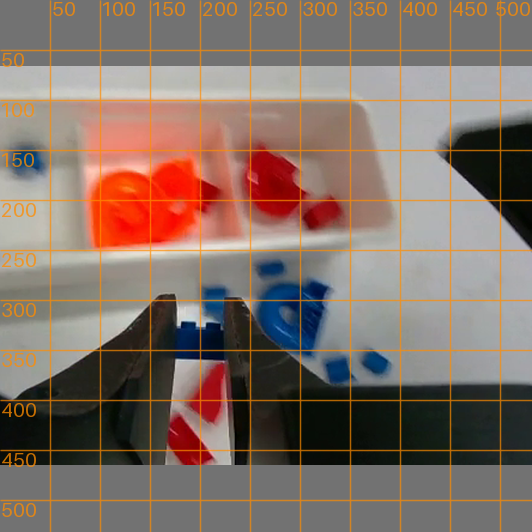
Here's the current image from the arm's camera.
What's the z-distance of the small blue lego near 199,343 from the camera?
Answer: approximately 15 centimeters
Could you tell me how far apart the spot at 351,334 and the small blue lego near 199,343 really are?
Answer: approximately 19 centimeters
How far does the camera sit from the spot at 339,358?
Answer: approximately 31 centimeters
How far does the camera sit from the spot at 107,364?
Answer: approximately 9 centimeters
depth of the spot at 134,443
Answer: approximately 7 centimeters
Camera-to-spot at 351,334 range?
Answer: approximately 32 centimeters
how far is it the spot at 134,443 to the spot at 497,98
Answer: approximately 46 centimeters
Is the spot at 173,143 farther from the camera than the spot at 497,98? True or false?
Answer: false
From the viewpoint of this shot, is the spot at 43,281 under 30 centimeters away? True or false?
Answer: true
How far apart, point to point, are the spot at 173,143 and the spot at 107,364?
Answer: approximately 22 centimeters
